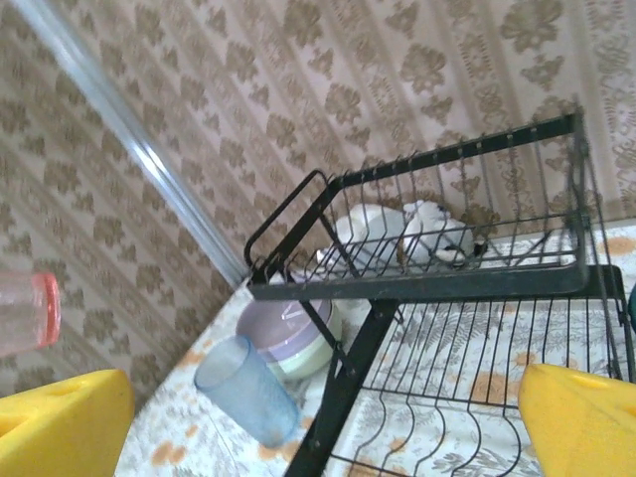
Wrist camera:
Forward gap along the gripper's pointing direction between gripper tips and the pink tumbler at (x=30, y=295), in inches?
About 6.9 inches.
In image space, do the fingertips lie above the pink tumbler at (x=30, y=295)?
No.
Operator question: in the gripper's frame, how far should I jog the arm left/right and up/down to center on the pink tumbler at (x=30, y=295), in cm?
21.7 centimetres to the left, 8.8 centimetres down.
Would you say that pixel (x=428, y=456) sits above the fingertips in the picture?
No.
